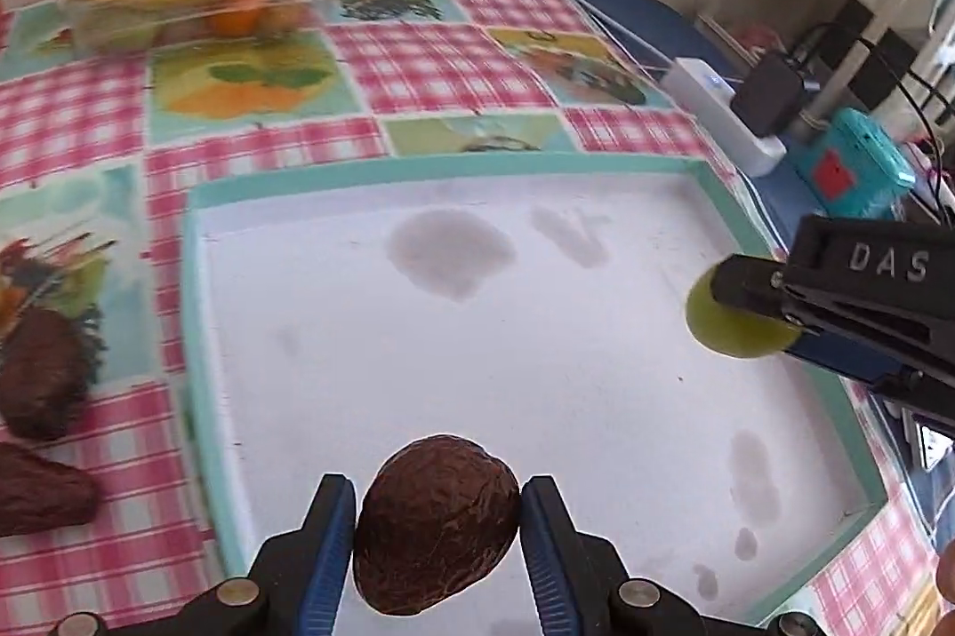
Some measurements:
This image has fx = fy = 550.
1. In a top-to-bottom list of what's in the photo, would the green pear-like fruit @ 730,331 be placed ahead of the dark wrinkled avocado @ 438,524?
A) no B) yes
B)
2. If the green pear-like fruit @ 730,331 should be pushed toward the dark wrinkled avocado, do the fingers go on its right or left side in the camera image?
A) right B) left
A)
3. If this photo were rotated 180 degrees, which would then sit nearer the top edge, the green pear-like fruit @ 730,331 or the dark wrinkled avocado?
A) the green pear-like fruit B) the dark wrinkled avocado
B)
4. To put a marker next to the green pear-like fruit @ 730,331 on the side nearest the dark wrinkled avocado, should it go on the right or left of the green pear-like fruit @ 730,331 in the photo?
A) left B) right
A)
